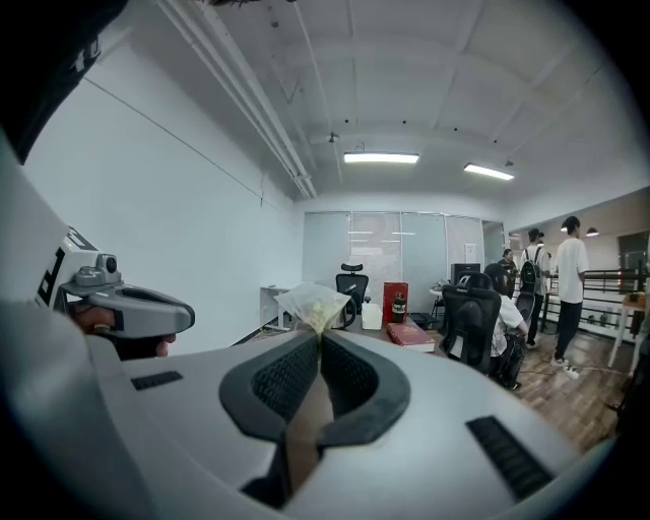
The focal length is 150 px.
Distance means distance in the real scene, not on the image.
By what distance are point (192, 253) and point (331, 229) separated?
276.4 cm

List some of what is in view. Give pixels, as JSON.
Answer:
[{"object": "tea bag", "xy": [312, 303]}]

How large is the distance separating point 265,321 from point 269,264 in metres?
1.02

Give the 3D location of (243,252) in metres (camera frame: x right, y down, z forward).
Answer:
(-1.111, -0.053, 2.020)

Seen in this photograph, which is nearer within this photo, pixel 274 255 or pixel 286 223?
pixel 274 255

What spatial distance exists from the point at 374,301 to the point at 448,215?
2673 millimetres

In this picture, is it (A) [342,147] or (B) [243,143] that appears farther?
(A) [342,147]

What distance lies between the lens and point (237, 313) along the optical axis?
1879 millimetres

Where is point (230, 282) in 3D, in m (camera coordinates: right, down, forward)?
(-1.183, 0.343, 1.785)

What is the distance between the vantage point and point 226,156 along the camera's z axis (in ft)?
5.11

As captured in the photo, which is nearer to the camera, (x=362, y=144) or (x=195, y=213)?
(x=195, y=213)

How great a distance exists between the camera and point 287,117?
2.10 m

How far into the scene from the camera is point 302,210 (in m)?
3.69

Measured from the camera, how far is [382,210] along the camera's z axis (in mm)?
3294

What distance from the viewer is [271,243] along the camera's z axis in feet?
8.97

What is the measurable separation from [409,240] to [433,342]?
3032mm

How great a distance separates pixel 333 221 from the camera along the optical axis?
3.51 meters

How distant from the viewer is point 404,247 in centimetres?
314.6
